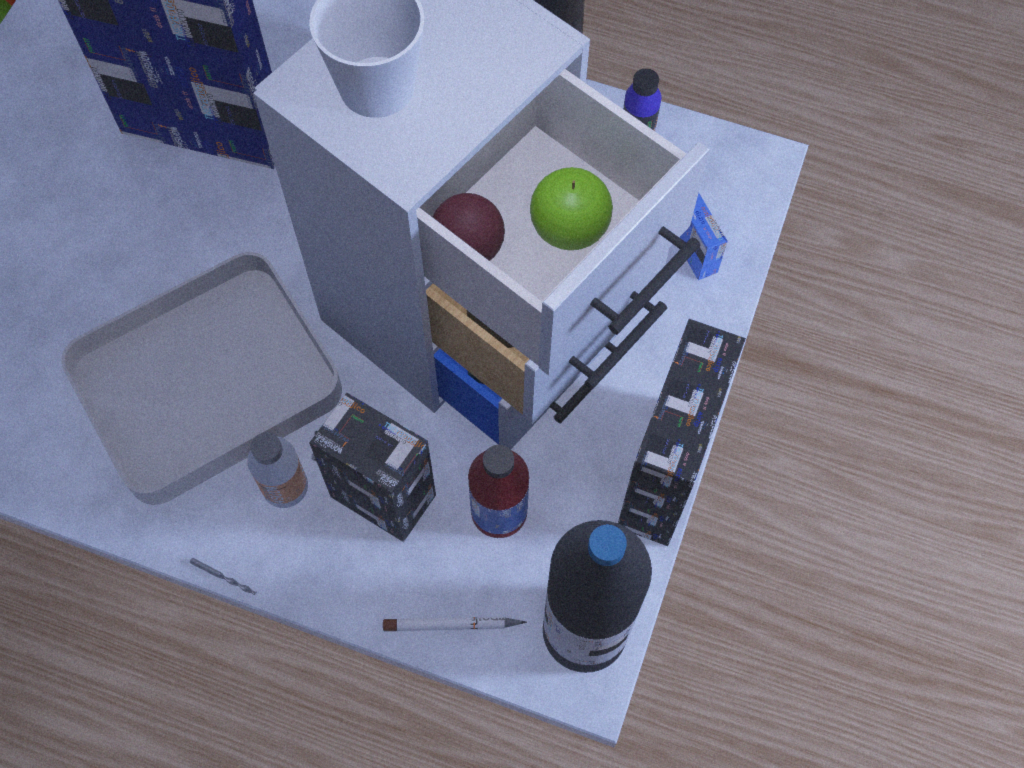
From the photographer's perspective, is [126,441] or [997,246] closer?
[126,441]

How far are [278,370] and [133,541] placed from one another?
0.795ft

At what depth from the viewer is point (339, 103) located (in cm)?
104.2

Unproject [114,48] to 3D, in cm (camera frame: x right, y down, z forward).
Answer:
(-43.6, -36.8, 136.6)

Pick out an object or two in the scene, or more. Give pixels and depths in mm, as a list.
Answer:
- bottle (594, 594): 1037 mm
- marker (449, 623): 1275 mm

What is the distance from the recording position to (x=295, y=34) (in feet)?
5.23

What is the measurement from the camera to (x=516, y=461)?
4.006 feet

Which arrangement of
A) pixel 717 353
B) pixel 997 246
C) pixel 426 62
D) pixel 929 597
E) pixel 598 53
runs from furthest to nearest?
pixel 598 53 > pixel 997 246 > pixel 929 597 > pixel 717 353 > pixel 426 62

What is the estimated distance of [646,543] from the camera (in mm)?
1323

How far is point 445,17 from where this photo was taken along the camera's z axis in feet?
3.54

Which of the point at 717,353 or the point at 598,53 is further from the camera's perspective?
the point at 598,53

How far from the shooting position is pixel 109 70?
1.41 meters

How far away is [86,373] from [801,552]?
1.12 m

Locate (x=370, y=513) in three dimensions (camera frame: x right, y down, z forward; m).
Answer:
(-0.147, 0.135, 1.296)

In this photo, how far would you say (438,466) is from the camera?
1.36 m

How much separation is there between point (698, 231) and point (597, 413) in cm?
23.3

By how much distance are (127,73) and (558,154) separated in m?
0.54

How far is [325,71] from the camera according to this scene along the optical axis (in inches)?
41.54
